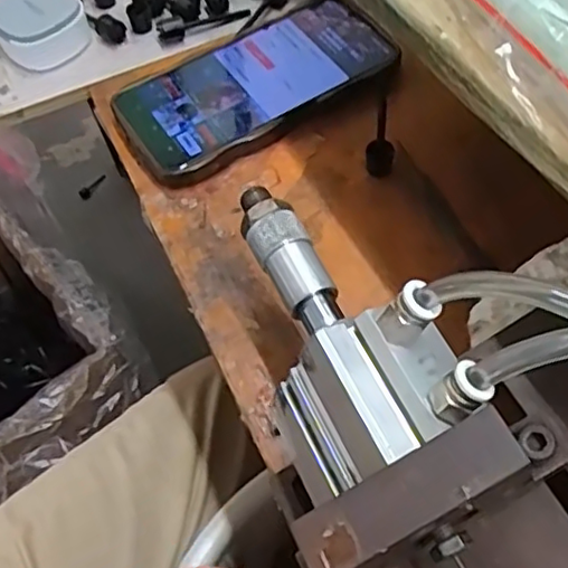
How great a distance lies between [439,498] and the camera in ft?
0.642

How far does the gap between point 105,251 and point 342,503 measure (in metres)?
1.190

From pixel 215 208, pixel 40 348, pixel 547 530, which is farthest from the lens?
pixel 40 348

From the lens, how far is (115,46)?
17.90 inches

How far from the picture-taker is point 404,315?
0.741ft

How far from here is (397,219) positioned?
37.0cm

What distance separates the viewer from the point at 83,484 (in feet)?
1.598

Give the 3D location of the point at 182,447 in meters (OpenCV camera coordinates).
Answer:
(-0.070, 0.114, 0.489)

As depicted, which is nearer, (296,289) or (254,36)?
(296,289)

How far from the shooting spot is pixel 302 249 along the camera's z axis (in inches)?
10.96

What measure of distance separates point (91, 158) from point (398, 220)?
1.042 metres

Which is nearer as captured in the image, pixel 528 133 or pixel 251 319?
pixel 528 133

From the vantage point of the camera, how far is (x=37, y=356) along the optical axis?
33.43 inches

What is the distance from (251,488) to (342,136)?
9.71 inches

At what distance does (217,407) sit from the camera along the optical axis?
19.63 inches

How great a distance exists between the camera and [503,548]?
9.78 inches

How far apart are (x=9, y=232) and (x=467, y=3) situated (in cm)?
57.6

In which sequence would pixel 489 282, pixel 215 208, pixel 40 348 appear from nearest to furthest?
1. pixel 489 282
2. pixel 215 208
3. pixel 40 348

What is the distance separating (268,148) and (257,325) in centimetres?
11.3

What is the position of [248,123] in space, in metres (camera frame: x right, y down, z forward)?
(-0.020, -0.091, 0.390)

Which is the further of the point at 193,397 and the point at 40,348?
the point at 40,348

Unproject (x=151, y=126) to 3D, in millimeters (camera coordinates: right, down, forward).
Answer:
(-75, -90, 394)

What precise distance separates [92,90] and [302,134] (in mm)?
139
